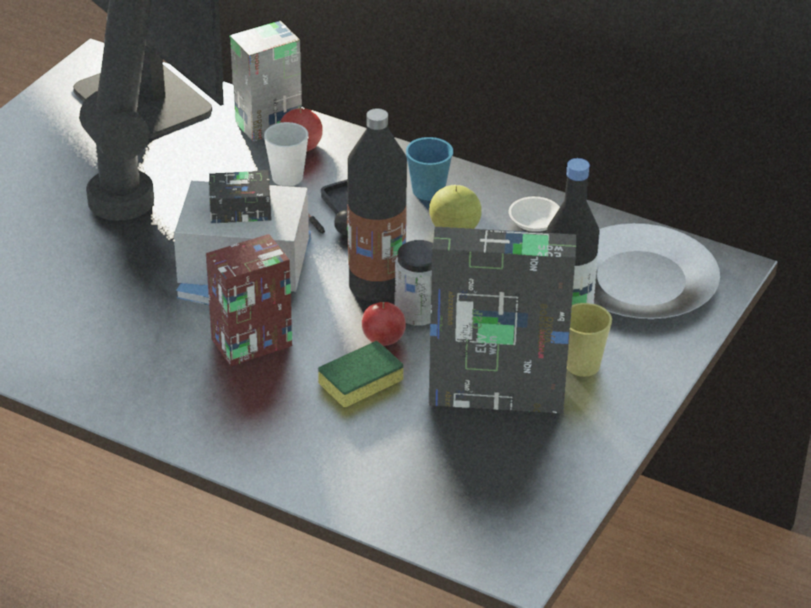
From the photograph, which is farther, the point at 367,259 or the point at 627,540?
the point at 627,540

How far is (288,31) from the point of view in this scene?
3.356 meters

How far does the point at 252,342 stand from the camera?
2951 millimetres

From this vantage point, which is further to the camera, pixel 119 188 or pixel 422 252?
pixel 119 188

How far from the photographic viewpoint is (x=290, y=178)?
329.8cm

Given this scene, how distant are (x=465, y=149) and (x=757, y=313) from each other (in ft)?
2.068

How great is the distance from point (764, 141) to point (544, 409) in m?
0.860

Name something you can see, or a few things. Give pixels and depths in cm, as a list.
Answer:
- cup (428, 165): 322.7 cm
- sponge (360, 373): 290.3 cm

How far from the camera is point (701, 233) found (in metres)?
3.678

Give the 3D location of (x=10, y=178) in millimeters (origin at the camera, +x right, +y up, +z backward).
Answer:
(-646, 205, -3319)

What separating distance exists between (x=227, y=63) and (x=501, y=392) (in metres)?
1.399

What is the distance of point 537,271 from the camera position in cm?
272.9

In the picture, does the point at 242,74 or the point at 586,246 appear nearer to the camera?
the point at 586,246

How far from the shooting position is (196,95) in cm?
349.9

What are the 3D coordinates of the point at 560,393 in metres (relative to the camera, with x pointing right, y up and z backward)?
(0.219, -0.126, -2.862)

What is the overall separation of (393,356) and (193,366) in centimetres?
29.2

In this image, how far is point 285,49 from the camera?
333.1 cm

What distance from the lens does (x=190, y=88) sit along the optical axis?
3515mm
